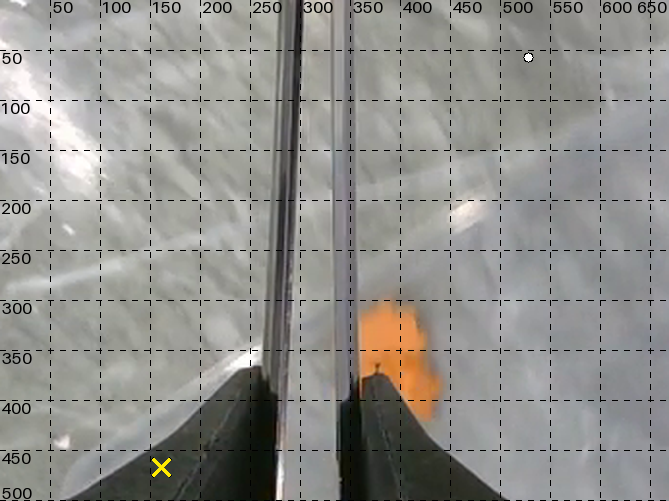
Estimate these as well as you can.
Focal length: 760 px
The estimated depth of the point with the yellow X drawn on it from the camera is 94mm.
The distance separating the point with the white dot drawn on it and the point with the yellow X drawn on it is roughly 303mm.
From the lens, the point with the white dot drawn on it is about 352mm away.
